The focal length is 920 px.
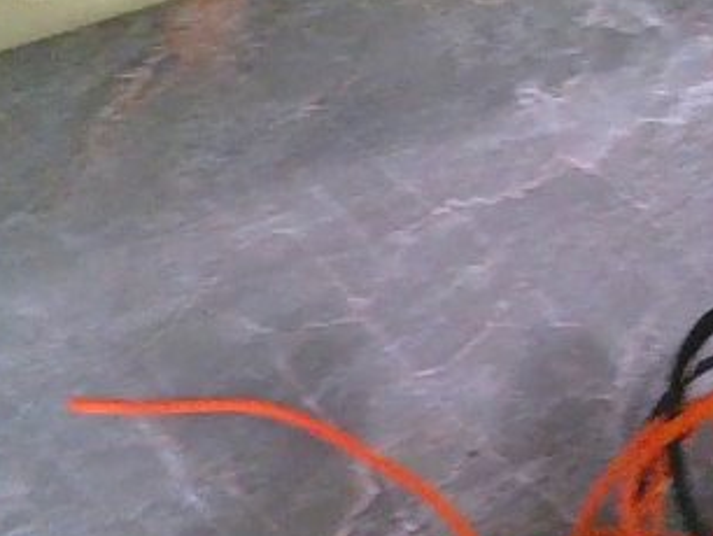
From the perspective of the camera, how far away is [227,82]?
14.1cm

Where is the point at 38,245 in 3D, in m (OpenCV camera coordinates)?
(-0.045, -0.003, 0.136)

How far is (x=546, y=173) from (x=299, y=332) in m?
0.05

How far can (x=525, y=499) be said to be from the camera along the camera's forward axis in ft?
0.45

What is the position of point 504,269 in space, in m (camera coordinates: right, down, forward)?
(0.023, 0.000, 0.142)

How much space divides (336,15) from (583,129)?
4.3 cm

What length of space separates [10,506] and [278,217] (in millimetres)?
55

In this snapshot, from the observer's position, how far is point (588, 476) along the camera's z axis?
0.14 m

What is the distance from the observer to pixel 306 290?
0.14m

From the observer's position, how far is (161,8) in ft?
0.47

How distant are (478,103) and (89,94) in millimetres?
58

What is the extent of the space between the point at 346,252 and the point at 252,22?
0.04 m

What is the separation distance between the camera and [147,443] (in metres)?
0.13

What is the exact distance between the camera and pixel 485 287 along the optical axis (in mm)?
141

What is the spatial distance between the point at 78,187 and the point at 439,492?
0.07 metres

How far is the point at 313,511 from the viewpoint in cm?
13.5

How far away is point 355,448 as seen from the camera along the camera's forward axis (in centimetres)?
13.5

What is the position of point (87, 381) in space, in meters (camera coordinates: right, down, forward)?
(-0.038, 0.016, 0.134)
